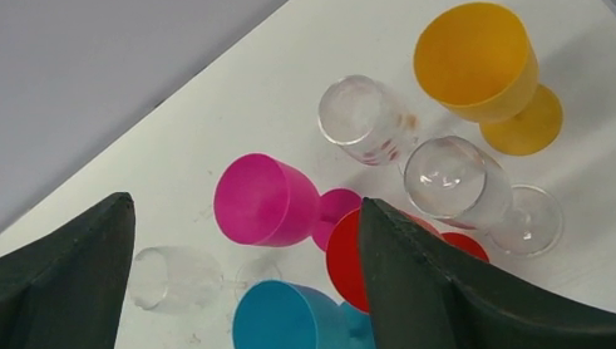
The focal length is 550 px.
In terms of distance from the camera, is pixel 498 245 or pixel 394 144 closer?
pixel 394 144

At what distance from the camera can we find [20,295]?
75 mm

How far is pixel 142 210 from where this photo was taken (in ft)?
2.619

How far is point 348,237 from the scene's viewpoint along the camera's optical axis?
0.434 m

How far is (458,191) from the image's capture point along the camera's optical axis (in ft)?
1.147

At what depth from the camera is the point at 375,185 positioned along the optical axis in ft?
2.012

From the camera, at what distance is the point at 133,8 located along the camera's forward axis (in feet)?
2.153

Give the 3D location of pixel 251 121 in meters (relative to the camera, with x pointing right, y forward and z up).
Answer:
(-0.077, 0.725, 0.072)

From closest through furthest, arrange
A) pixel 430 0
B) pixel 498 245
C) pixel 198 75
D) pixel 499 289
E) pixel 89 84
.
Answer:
1. pixel 499 289
2. pixel 498 245
3. pixel 430 0
4. pixel 89 84
5. pixel 198 75

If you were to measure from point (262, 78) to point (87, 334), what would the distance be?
0.644 metres

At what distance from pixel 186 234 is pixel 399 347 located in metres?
0.661

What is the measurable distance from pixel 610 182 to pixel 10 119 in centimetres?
73.9

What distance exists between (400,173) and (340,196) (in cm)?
7.1

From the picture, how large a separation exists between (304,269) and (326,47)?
274 mm

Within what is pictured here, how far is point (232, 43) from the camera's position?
775 millimetres

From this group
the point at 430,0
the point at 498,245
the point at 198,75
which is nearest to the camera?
the point at 498,245

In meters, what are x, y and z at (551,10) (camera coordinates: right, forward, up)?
(0.240, 0.552, 0.163)

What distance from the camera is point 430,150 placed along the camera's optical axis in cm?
36.2

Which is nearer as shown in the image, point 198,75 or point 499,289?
point 499,289

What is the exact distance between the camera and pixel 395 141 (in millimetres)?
446

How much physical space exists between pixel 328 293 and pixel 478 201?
30.6cm

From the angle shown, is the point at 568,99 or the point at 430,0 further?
the point at 430,0

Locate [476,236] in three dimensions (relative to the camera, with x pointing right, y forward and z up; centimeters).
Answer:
(16.0, 54.6, -5.9)
